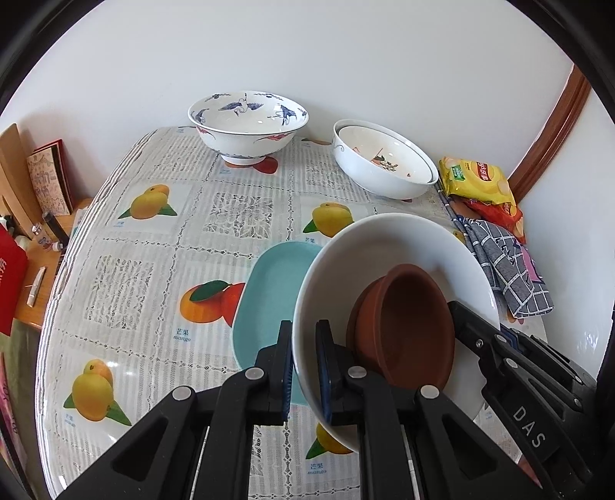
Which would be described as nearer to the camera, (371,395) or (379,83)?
(371,395)

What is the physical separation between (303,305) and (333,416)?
0.043 m

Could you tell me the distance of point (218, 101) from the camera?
0.306 metres

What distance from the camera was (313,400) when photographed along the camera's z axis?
80 millimetres

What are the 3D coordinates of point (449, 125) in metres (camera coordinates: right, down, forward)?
(0.333, -0.326, 0.394)

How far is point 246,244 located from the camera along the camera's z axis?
0.842ft

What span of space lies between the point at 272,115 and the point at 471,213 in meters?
0.456

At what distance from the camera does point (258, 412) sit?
0.209ft

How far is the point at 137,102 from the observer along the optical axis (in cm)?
29.6

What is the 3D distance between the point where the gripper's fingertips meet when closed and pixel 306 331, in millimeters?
39

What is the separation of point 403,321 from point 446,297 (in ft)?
0.133

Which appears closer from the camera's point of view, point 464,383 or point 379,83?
point 464,383

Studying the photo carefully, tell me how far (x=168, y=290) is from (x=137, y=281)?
0.040 m

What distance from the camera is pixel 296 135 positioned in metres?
0.422

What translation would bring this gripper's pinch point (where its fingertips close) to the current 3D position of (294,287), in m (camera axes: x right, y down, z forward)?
(-0.008, -0.016, 0.092)

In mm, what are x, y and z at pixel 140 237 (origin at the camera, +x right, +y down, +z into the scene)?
(-191, -36, 229)

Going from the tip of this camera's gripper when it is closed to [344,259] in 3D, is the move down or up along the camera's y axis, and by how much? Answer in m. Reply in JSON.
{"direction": "up", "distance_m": 0.039}

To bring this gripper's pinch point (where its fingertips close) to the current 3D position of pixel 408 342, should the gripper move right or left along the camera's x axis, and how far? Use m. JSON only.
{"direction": "right", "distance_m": 0.057}

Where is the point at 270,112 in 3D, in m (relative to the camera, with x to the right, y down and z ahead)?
(-0.059, -0.272, 0.348)

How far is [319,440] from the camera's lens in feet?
0.552

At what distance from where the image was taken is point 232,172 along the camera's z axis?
317 millimetres

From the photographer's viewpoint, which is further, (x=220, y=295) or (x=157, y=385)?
(x=220, y=295)

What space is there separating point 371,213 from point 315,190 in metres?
0.087

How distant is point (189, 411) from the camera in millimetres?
57

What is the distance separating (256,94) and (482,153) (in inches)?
22.50

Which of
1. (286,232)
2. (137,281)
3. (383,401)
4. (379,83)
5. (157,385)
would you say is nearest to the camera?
(383,401)

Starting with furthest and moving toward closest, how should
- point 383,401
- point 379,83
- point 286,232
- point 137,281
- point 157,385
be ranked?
point 379,83 → point 286,232 → point 137,281 → point 157,385 → point 383,401
